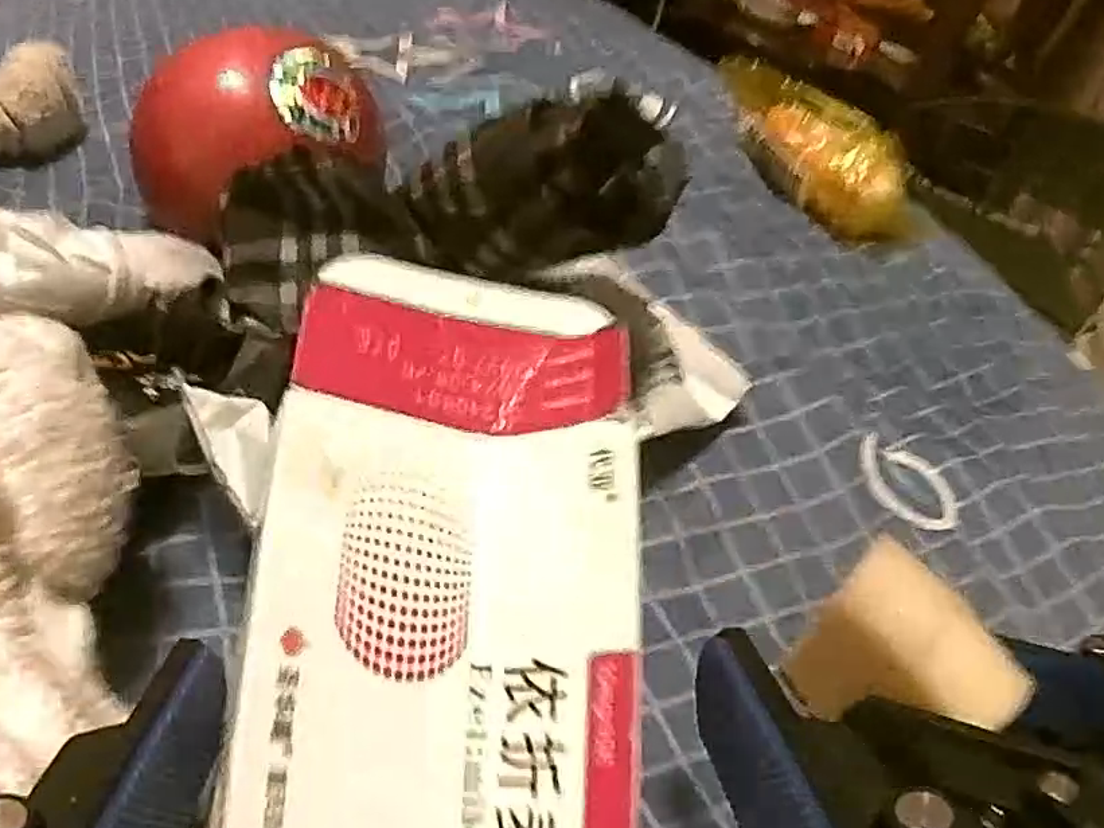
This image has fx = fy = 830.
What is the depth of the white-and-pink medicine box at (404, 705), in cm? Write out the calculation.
Real size ≈ 4.9 cm
Edges: (232, 694), (642, 721)
Size in pixels = √((642 - 232)² + (721 - 694)²) = 411 px
Distance = focal length × real size / size in pixels = 830 × 4.9 / 411 = 9.9 cm
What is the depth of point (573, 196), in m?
0.142
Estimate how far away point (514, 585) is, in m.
0.099
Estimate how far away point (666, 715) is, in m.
0.148
